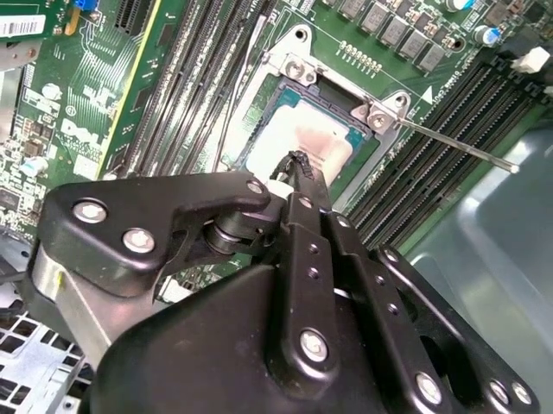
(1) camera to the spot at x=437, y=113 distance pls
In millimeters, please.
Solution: 162
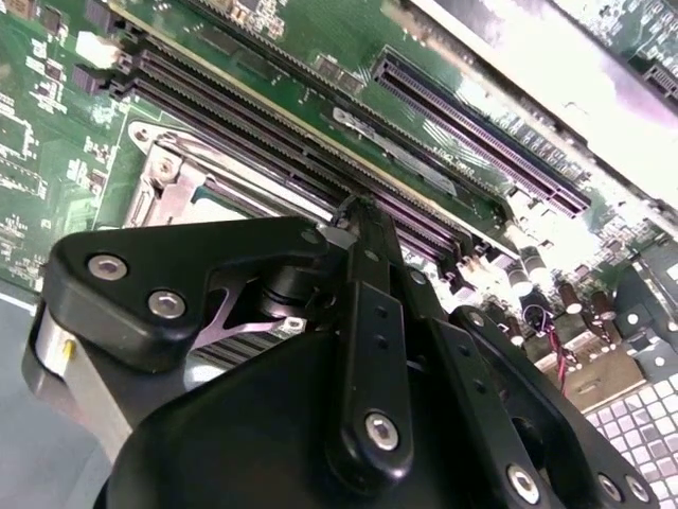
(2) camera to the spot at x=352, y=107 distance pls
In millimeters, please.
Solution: 137
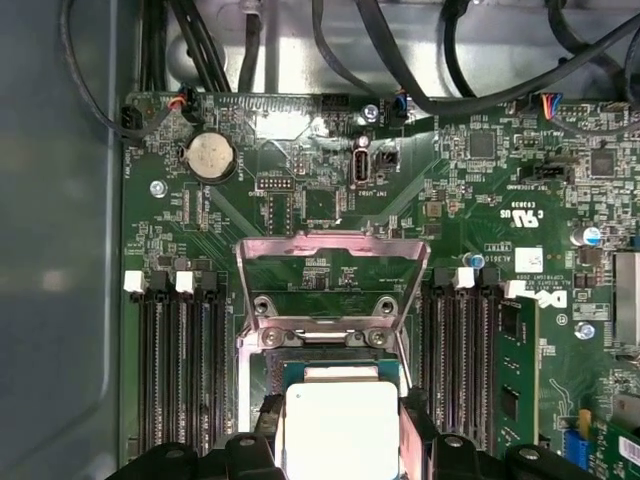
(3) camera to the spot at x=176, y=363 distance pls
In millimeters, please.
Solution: 174
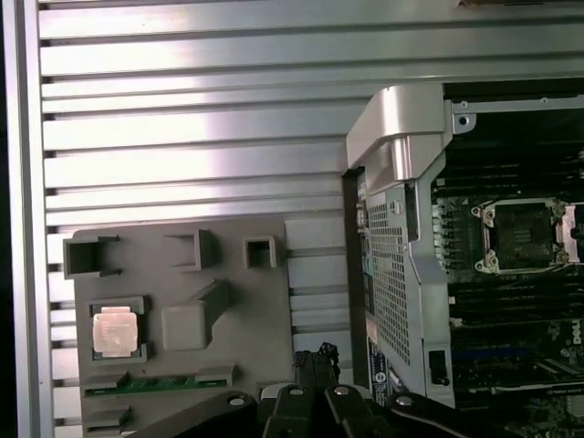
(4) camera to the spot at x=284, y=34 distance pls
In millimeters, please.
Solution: 384
